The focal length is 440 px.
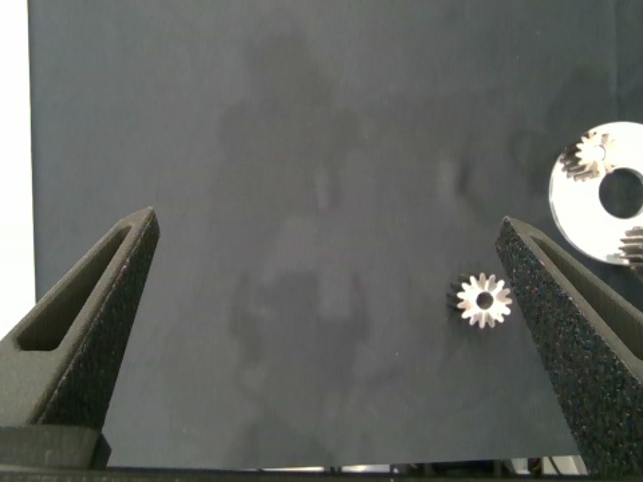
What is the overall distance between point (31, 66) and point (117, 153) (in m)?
0.130

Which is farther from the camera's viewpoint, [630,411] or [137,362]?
[137,362]

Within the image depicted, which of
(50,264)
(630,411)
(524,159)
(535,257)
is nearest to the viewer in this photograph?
(630,411)

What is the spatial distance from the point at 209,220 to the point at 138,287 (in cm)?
32.8

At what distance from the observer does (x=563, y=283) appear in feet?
0.323

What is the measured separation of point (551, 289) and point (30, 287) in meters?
0.467

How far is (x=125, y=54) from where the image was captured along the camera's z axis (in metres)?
0.431

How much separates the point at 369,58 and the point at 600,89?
0.781ft

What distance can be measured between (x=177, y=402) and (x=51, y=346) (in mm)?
378

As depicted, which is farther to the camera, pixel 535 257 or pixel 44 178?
pixel 44 178

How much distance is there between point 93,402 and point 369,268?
36.8 centimetres

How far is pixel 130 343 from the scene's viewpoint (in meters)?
0.419

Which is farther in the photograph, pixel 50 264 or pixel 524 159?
pixel 524 159

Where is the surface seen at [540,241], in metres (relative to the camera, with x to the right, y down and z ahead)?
(0.056, 0.000, 0.115)

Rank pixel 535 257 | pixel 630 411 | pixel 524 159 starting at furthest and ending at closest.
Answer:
pixel 524 159 → pixel 535 257 → pixel 630 411

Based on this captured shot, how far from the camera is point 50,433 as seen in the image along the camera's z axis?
0.190ft

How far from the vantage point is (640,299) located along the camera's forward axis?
1.476 ft

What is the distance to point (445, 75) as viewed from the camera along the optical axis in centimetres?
45.0

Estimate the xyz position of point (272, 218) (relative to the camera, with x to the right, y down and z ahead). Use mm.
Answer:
(-50, -22, 433)

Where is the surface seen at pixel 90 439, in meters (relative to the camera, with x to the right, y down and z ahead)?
(-0.033, 0.028, 0.059)

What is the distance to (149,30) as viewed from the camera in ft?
1.422

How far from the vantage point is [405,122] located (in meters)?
0.445

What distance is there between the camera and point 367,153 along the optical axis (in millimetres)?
442
